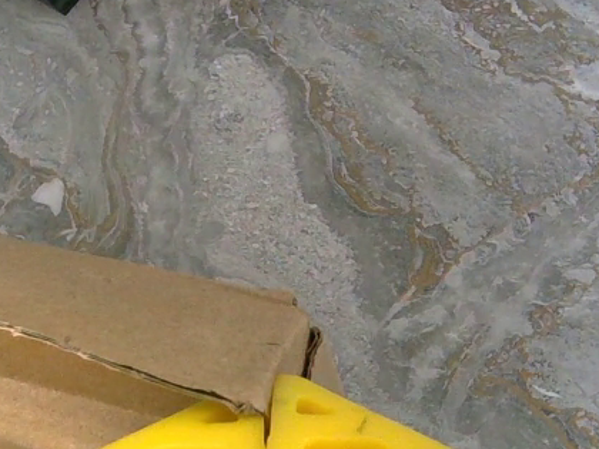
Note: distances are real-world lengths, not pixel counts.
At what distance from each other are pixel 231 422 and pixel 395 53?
24.3 cm

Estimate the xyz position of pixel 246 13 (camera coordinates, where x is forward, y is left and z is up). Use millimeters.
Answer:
(309, 30, 120)

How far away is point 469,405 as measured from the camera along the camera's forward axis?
228 millimetres

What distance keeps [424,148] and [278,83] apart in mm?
83

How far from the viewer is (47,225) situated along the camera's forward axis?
0.947ft

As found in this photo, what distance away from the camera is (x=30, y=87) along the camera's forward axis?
0.321 m

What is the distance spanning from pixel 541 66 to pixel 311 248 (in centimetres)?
13.9

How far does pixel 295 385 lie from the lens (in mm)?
90

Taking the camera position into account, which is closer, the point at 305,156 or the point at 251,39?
the point at 305,156

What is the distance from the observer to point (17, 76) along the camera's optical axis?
0.325 metres

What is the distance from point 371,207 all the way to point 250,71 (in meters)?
0.101

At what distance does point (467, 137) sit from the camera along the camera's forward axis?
26.3 cm

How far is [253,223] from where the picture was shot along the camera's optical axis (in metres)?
0.269

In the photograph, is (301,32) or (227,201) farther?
(301,32)

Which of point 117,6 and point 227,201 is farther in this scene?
point 117,6

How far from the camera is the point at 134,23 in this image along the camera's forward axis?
0.322 meters

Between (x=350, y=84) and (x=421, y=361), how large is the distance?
13.8 cm

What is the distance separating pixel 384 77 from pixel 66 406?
0.231 metres

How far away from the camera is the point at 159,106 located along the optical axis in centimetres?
30.0

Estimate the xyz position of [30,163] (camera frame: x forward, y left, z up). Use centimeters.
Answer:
(30.3, 15.2, 3.5)

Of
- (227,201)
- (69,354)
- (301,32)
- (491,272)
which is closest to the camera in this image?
(69,354)

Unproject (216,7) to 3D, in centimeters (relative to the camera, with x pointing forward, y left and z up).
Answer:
(31.4, 4.8, 12.5)

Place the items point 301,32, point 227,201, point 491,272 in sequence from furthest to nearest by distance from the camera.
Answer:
point 301,32 → point 227,201 → point 491,272
